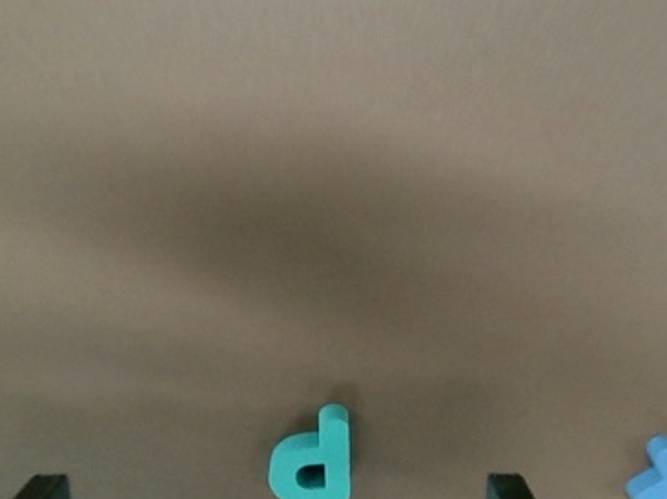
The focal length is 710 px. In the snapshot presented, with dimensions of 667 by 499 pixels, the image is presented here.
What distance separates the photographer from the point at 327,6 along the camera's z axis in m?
0.183

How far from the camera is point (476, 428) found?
0.741 feet

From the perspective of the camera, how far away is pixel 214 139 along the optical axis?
19.2 cm

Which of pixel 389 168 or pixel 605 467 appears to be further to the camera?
pixel 605 467

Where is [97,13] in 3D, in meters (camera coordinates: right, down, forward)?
(-0.061, -0.061, 0.180)

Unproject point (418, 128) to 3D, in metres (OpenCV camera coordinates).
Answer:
(0.023, -0.034, 0.195)

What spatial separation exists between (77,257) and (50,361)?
0.034 m

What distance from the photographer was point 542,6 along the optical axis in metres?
0.187

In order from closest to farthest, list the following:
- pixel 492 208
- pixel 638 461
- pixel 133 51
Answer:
pixel 133 51 → pixel 492 208 → pixel 638 461

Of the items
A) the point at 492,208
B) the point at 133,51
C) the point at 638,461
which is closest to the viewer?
the point at 133,51

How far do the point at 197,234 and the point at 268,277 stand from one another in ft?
0.079

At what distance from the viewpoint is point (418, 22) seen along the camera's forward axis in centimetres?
18.6

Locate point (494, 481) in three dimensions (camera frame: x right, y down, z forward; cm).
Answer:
(3.3, 4.7, 14.6)

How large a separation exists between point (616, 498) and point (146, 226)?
176 millimetres

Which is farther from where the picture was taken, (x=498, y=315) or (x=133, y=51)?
(x=498, y=315)

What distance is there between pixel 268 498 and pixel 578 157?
0.467 feet

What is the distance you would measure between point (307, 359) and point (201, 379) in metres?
0.032

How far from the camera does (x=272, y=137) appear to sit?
19.3cm

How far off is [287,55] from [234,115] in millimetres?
22

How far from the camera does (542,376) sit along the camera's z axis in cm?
22.2

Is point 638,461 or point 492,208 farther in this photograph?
point 638,461

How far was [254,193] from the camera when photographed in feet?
0.648

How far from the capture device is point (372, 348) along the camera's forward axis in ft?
0.705
